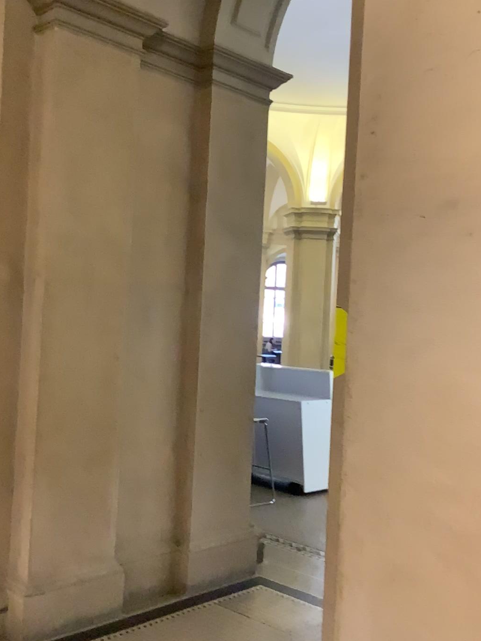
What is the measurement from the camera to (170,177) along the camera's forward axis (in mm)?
4386

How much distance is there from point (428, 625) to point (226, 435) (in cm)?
270

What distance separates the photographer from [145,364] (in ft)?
14.0

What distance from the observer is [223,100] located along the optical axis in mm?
4525

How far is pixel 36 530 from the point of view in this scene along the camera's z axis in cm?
372

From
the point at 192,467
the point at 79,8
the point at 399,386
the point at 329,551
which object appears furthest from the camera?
the point at 192,467

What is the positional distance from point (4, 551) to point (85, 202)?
5.90 ft

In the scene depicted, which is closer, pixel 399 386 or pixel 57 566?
pixel 399 386

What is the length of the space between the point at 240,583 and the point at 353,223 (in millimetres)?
3048

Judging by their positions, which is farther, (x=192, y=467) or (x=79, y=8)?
(x=192, y=467)

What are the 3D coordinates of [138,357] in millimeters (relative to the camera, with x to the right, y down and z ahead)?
(-571, 210, 4212)

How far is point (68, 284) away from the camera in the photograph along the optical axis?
3.74 meters

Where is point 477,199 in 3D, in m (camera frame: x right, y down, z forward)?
(0.60, -0.31, 1.94)

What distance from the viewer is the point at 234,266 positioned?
4.61 meters

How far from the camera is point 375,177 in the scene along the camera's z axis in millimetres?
2156

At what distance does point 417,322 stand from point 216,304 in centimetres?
258

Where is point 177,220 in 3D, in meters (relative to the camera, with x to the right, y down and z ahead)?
(-0.37, -0.60, 4.46)

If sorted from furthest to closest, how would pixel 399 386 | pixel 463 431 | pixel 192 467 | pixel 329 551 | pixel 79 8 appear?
pixel 192 467, pixel 79 8, pixel 329 551, pixel 399 386, pixel 463 431

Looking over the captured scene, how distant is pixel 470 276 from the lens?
6.38 feet

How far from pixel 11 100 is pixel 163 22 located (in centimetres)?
107

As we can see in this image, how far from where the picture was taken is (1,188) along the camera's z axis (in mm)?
3715

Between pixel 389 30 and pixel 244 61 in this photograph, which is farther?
pixel 244 61

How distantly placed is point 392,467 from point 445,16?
1224mm
